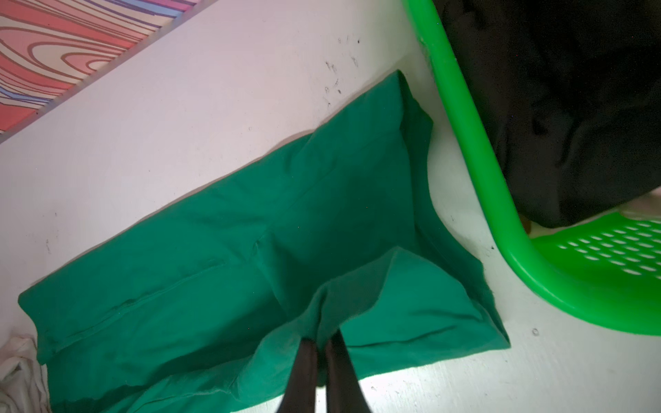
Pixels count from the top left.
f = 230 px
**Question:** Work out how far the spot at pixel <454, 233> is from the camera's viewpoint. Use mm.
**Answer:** About 218 millimeters

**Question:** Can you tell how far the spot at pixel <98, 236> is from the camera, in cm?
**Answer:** About 34.2 centimeters

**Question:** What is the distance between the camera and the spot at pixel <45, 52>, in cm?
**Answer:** About 34.3 centimeters

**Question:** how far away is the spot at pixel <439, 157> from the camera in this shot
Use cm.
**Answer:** About 22.6 centimeters

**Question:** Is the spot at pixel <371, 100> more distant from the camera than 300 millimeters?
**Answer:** No

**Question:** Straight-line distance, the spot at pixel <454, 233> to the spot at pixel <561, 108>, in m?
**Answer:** About 0.114 meters

